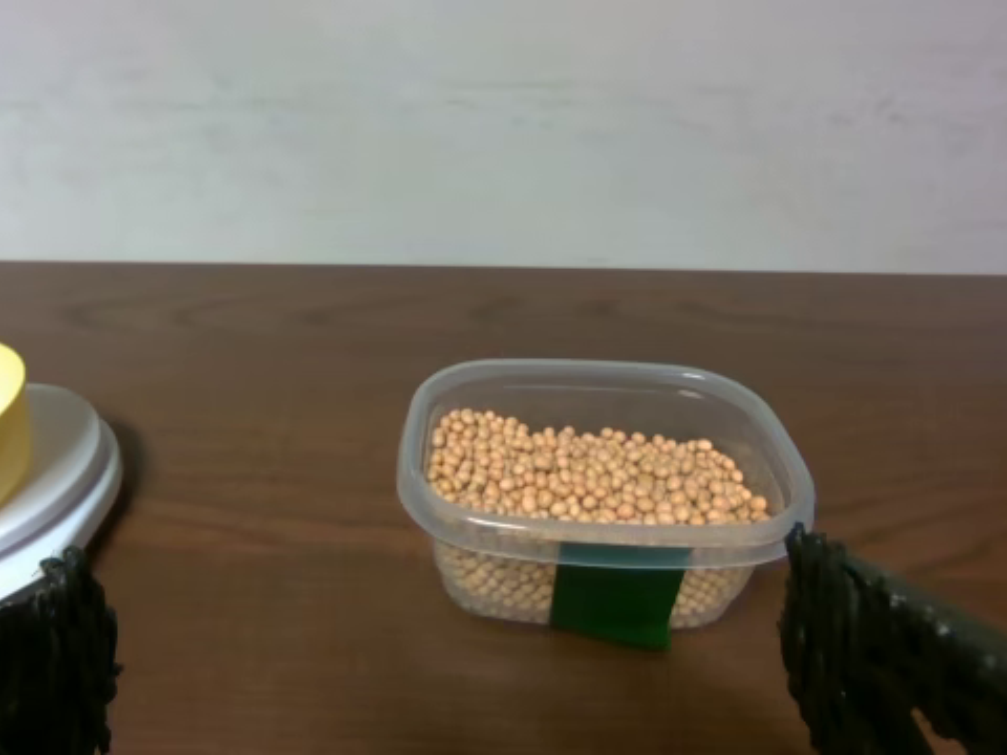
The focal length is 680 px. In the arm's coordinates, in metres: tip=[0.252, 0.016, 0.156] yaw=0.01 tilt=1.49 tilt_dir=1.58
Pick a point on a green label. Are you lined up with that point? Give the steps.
Green label: pixel (611, 600)
Spot straight below the gripper: below the image
Gap right in the image ≈ 0.068 m
Gap up in the image ≈ 0.121 m
Image right, in the arm's axes = (cos(yaw), sin(yaw)) = (cos(0.01), sin(0.01)) = (1.000, 0.010)
Image up, in the arm's axes = (-sin(yaw), cos(yaw)) = (-0.010, 1.000)
Move = gap right × image right + gap up × image up = 0.068 × (1.000, 0.010) + 0.121 × (-0.010, 1.000) = (0.067, 0.122) m
Target = tip + move = (0.252, 0.016) + (0.067, 0.122) = (0.319, 0.138) m
Distance to move = √(0.067² + 0.122²) = 0.139 m
Lined up (within 0.02 m)? 0.139 ≥ 0.02, so no
